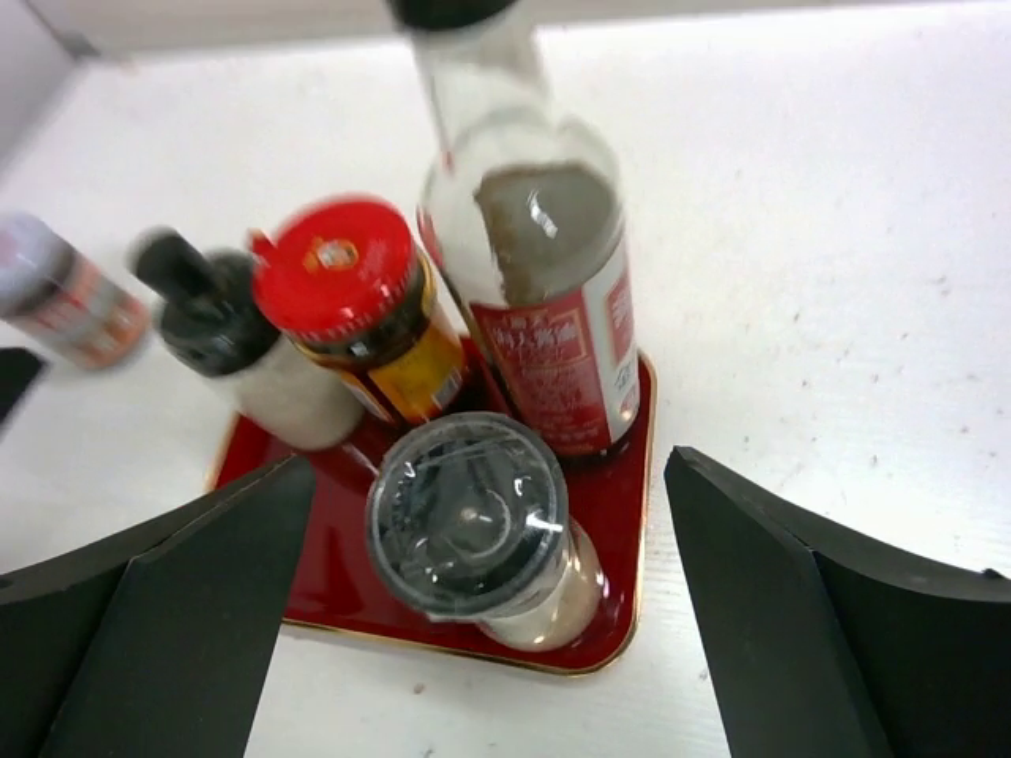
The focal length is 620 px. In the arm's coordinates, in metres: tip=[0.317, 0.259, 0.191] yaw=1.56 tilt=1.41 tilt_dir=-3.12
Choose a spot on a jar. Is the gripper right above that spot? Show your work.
Jar: at (471, 537)
Where the gripper would land: (520, 514)
Error right in the image ≈ -0.015 m
Error up in the image ≈ -0.006 m
Image right, in the arm's axes = (cos(yaw), sin(yaw)) = (cos(1.56), sin(1.56)) = (0.011, 1.000)
Image up, in the arm's axes = (-sin(yaw), cos(yaw)) = (-1.000, 0.011)
Move = error right × image right + error up × image up = -0.015 × (0.011, 1.000) + (-0.006) × (-1.000, 0.011) = (0.006, -0.015) m
New position = tip + move = (0.317, 0.259) + (0.006, -0.015) = (0.323, 0.244) m
Distance to move = √(0.006² + (-0.015)²) = 0.016 m
Lined up (within 0.02 m)? 0.016 < 0.02, so yes
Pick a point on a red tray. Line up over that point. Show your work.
Red tray: at (338, 596)
Where the gripper would land: (520, 514)
Error right in the image ≈ -0.123 m
Error up in the image ≈ 0.010 m (as if seen from straight overhead; perspective puts the point's pixel below the landing spot)
Image right, in the arm's axes = (cos(yaw), sin(yaw)) = (cos(1.56), sin(1.56)) = (0.011, 1.000)
Image up, in the arm's axes = (-sin(yaw), cos(yaw)) = (-1.000, 0.011)
Move = error right × image right + error up × image up = -0.123 × (0.011, 1.000) + 0.010 × (-1.000, 0.011) = (-0.011, -0.123) m
New position = tip + move = (0.317, 0.259) + (-0.011, -0.123) = (0.306, 0.136) m
Distance to move = √((-0.011)² + (-0.123)²) = 0.123 m
Lined up to begin with (within 0.02 m)? 0.123 ≥ 0.02, so no
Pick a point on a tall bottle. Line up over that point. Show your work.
Tall bottle: at (522, 220)
Where the gripper would land: (520, 514)
Error right in the image ≈ 0.012 m
Error up in the image ≈ 0.069 m
Image right, in the arm's axes = (cos(yaw), sin(yaw)) = (cos(1.56), sin(1.56)) = (0.011, 1.000)
Image up, in the arm's axes = (-sin(yaw), cos(yaw)) = (-1.000, 0.011)
Move = error right × image right + error up × image up = 0.012 × (0.011, 1.000) + 0.069 × (-1.000, 0.011) = (-0.069, 0.013) m
New position = tip + move = (0.317, 0.259) + (-0.069, 0.013) = (0.248, 0.272) m
Distance to move = √((-0.069)² + 0.013²) = 0.070 m
Lined up to begin with (within 0.02 m)? 0.070 ≥ 0.02, so no
